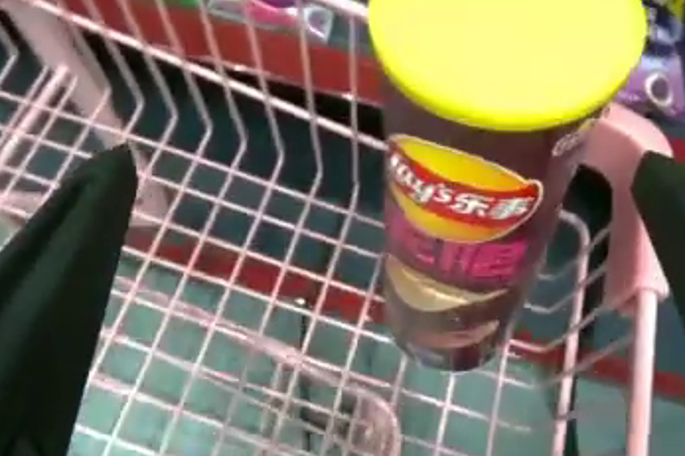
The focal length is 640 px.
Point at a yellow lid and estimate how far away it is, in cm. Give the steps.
Position in the image: (506, 10)
Edges: (370, 28), (646, 28)
Span in the image = 646 - 370 = 276 px
Real span ≈ 7.1 cm
Distance = focal length × real span / span in the image = 640 × 7.1 / 276 = 16.5 cm
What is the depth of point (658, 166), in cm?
12.1
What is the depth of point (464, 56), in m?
0.161
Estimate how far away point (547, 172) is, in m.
0.177
